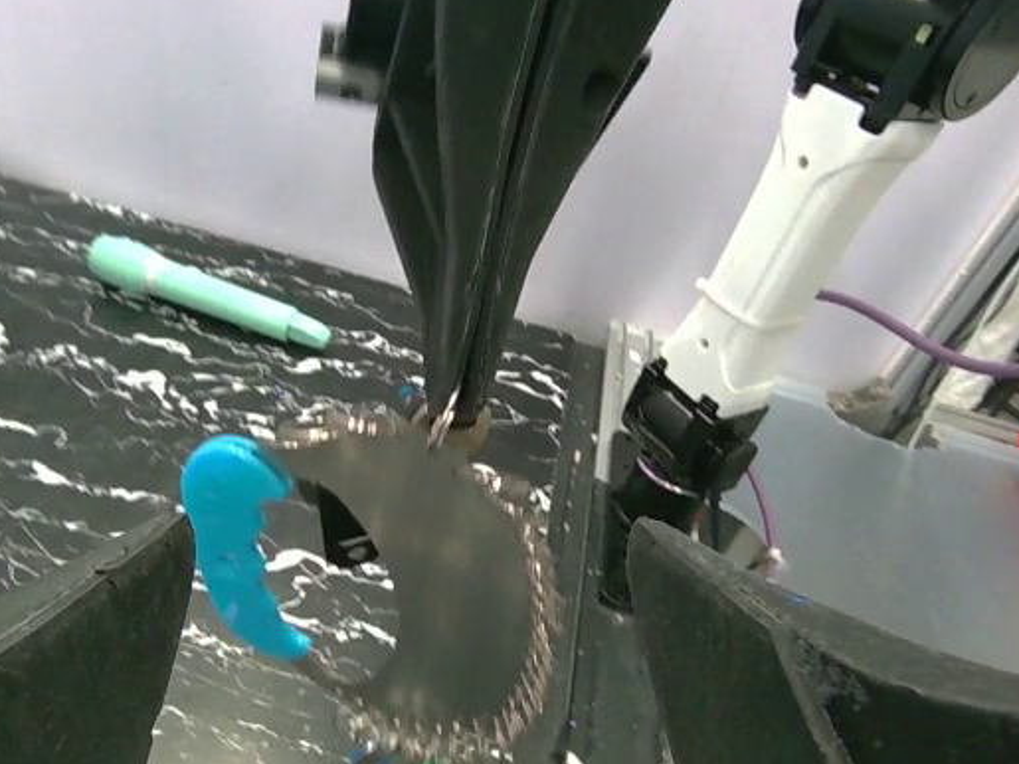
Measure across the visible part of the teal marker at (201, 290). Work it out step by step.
True span ≈ 23.3 cm
Edge pixels: (90, 253), (328, 332)
Span in pixels = √((328 − 90)² + (332 − 253)²) = 251 px
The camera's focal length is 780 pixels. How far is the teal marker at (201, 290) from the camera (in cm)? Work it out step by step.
Distance = focal length × true span ÷ span in pixels = 780 × 23.3 ÷ 251 = 72.4 cm
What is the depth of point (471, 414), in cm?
19.4
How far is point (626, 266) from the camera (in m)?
0.804
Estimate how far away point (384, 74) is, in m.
0.204
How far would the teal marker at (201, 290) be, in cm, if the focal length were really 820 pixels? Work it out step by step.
Distance = focal length × true span ÷ span in pixels = 820 × 23.3 ÷ 251 = 76.1 cm
